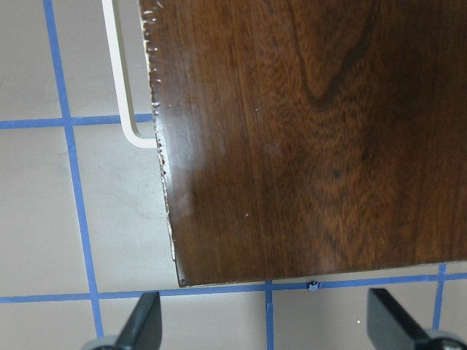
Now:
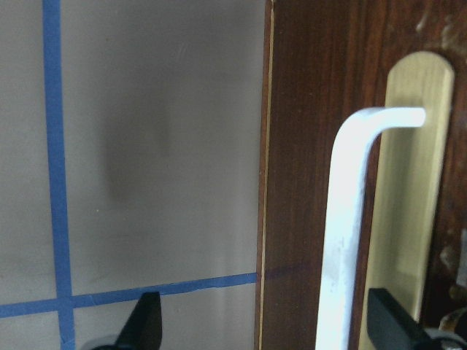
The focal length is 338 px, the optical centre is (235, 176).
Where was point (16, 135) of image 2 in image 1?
[29, 14]
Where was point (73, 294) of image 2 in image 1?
[70, 116]
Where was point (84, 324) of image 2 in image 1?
[79, 137]
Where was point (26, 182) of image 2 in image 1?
[37, 43]
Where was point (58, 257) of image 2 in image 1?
[59, 91]
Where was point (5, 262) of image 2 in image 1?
[32, 92]
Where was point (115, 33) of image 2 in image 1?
out of view
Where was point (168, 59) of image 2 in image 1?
out of view
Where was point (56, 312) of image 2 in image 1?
[62, 127]
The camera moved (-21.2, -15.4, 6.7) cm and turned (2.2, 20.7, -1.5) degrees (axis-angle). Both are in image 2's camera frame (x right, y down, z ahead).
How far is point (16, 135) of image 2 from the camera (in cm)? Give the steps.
Match in image 1: (29, 14)
Lens distortion: small
With the camera's turn undone = (29, 14) rotated by (-2.2, -20.7, 1.5) degrees = (-183, -37)
Parallax in x = -183 − 16 = -199 px
Pixels from centre = -183 − 235 = -418 px
Depth = (focal length × move right − pixels from centre × move ahead) / parallax = (338 × (-21.2) − (-418) × 6.7) / (-199) = (-7165.6 − (-2800.6)) / (-199) = -4365 / (-199) = 21.9 cm
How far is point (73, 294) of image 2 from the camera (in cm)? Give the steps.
Match in image 1: (70, 116)
Lens distortion: small
With the camera's turn undone = (70, 116) rotated by (-2.2, -20.7, 1.5) degrees = (-119, 106)
Parallax in x = -119 − 73 = -192 px
Pixels from centre = -119 − 235 = -354 px
Depth = (focal length × move right − pixels from centre × move ahead) / parallax = (338 × (-21.2) − (-354) × 6.7) / (-192) = (-7165.6 − (-2371.8)) / (-192) = -4793.8 / (-192) = 25.0 cm
